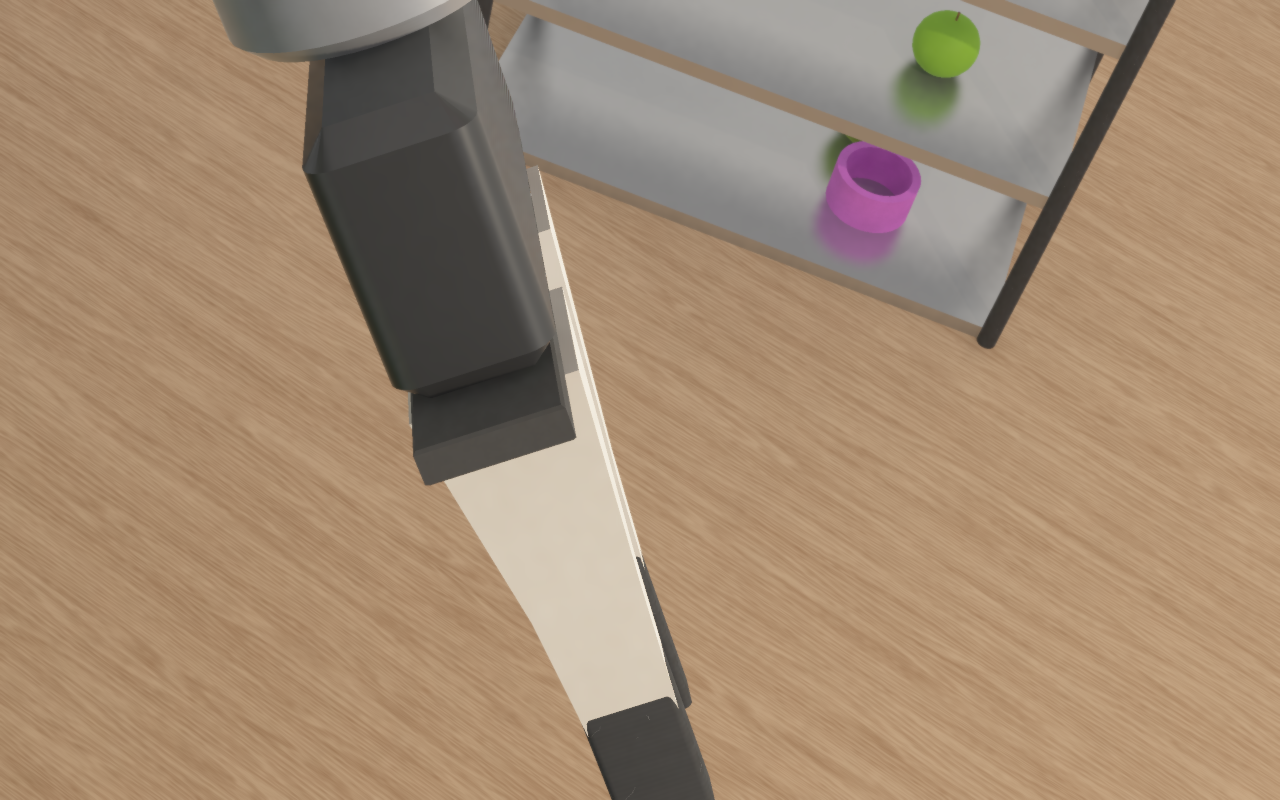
Input: Between pixel 332,274 and pixel 618,782, what's the distance? [inches] Roughly is fine.
Output: 67
Input: Checking: how far is pixel 599,369 from my camera right now? [inches] Roughly is fine.
Output: 80
Input: Need the farther of pixel 418,235 and pixel 503,556 from the camera.
Output: pixel 503,556
Input: Do you think pixel 369,238 or pixel 332,274 is closer to the camera?
Output: pixel 369,238
Input: What's the extra depth of pixel 663,118 beyond pixel 618,782? [inches] Roughly is fine.
Output: 75
